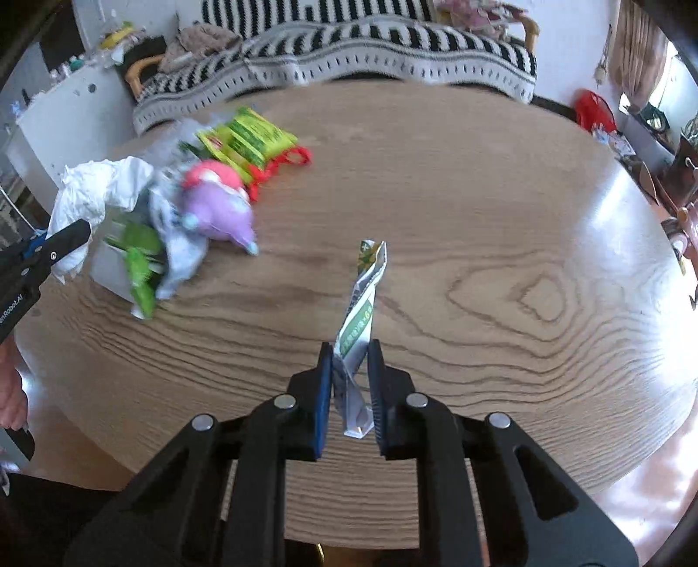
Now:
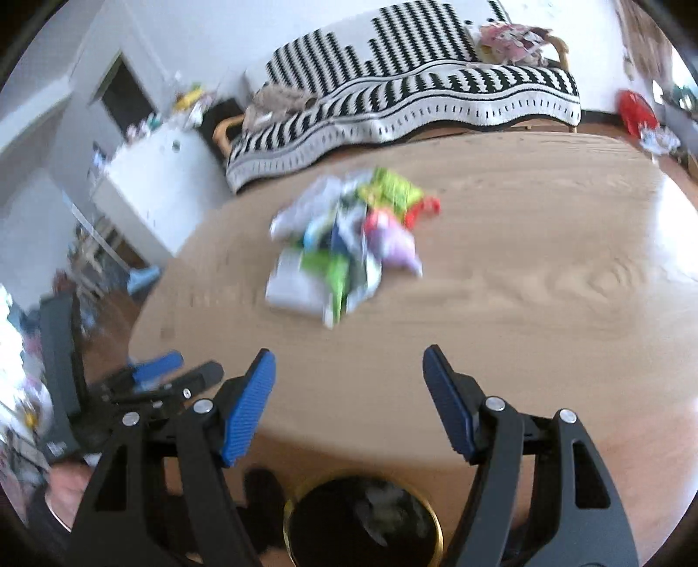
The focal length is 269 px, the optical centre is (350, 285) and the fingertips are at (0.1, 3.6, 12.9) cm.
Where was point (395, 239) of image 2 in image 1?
[215, 207]
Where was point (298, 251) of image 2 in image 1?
[120, 217]
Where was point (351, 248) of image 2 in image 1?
[156, 220]
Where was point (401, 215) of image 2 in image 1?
[252, 169]
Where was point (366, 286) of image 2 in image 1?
[172, 269]
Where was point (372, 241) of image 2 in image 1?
[182, 208]
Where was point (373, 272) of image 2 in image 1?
[185, 249]
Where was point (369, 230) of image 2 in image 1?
[182, 196]
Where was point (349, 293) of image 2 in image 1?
[162, 274]
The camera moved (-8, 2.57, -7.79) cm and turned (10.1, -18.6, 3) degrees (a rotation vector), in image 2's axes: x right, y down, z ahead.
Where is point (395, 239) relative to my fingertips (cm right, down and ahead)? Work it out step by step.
Match in image 1: (215, 207)
Lens distortion: too large to triangulate
Estimated depth ≈ 25.8 cm
Right of the camera ≈ 4.4 cm
Down from the camera ≈ -4.6 cm
From the fingertips = (right, down, depth) - fingertips = (4.4, -4.6, 25.8) - (0.1, 3.6, 12.9) = (4.3, -8.2, 12.9) cm
Is that point where the fingertips would close? no
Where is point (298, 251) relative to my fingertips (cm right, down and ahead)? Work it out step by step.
Match in image 1: (120, 217)
Lens distortion: too large to triangulate
Estimated depth ≈ 31.4 cm
Right of the camera ≈ -6.3 cm
Down from the camera ≈ -4.1 cm
From the fingertips = (right, down, depth) - fingertips = (-6.3, -4.1, 31.4) - (0.1, 3.6, 12.9) = (-6.4, -7.7, 18.5) cm
Is that point where the fingertips would close? no
